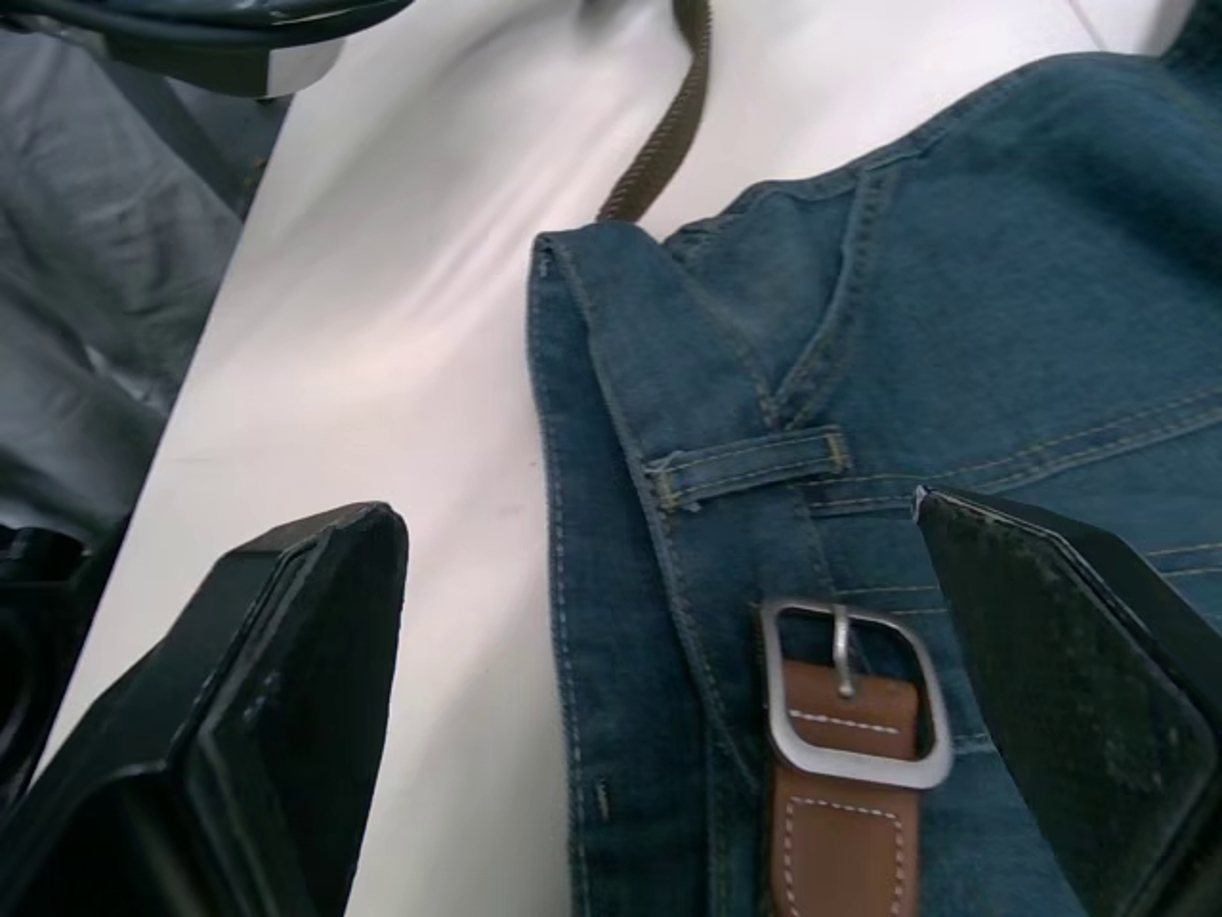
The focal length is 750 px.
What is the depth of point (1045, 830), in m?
0.074
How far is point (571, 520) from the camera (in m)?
0.191
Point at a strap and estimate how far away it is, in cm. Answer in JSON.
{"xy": [846, 849], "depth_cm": 14.3}
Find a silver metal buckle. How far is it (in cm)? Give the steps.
Location: (854, 768)
Edge pixels: (850, 608), (864, 780)
Span in pixels = sqrt((864 - 850)^2 + (780 - 608)^2) = 173 px
Actual span: about 3.5 cm
Depth = focal length * actual span / span in pixels = 750 * 3.5 / 173 = 15.2 cm
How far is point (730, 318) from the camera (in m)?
0.219
